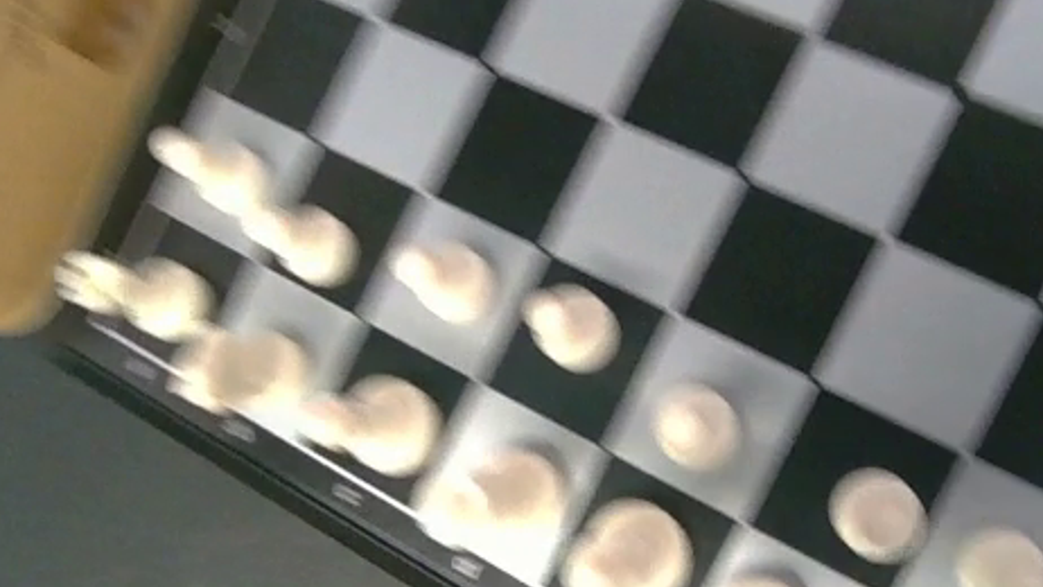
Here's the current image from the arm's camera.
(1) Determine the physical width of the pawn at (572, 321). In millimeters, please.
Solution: Somewhere near 21 millimeters.
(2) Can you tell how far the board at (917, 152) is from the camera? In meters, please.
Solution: 0.176 meters or so.
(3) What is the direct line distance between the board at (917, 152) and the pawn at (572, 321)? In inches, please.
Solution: That's roughly 3.0 inches.
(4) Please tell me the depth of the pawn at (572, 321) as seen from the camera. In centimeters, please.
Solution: Approximately 18.2 centimeters.
